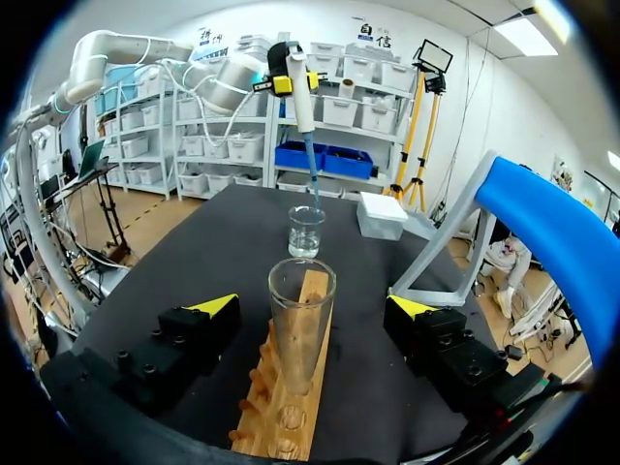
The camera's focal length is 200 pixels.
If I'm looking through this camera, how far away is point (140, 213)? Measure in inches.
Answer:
~69.3 in
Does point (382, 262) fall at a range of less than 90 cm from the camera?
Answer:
yes
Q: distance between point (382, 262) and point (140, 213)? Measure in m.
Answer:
~2.570 m
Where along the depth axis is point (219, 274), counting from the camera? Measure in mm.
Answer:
~316 mm
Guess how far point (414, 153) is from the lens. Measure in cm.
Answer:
~198.6 cm
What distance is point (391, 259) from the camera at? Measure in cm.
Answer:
~41.1 cm
